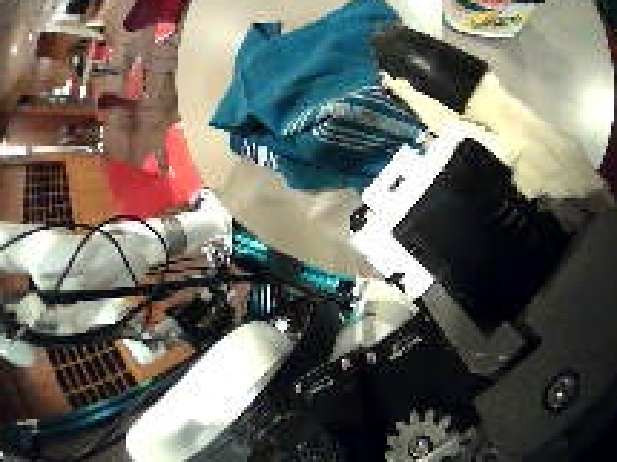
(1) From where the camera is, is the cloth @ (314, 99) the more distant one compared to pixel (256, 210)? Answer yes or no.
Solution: no
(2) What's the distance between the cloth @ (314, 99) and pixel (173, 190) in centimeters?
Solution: roughly 128.7 cm
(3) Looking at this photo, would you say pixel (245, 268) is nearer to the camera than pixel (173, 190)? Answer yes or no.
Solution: yes
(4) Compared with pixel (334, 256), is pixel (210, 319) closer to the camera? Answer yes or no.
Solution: no
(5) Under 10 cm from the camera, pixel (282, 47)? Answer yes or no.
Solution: no
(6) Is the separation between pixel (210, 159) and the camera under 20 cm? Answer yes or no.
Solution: no
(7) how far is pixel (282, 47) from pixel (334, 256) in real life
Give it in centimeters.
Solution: roughly 32.0 cm
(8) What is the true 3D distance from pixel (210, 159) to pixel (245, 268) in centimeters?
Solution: roughly 29.9 cm
